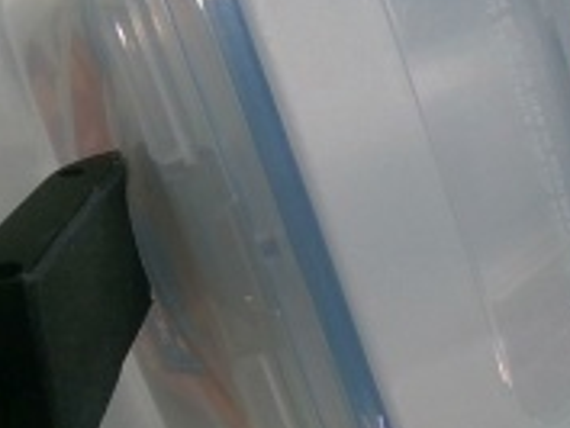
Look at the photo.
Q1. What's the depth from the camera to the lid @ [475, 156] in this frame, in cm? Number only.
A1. 8.6

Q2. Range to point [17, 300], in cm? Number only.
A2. 6.6

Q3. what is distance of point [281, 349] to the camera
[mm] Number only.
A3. 72

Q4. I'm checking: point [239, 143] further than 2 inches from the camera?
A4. Yes.

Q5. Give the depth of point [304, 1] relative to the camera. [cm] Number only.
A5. 7.3

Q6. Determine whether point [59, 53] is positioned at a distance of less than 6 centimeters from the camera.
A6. No.

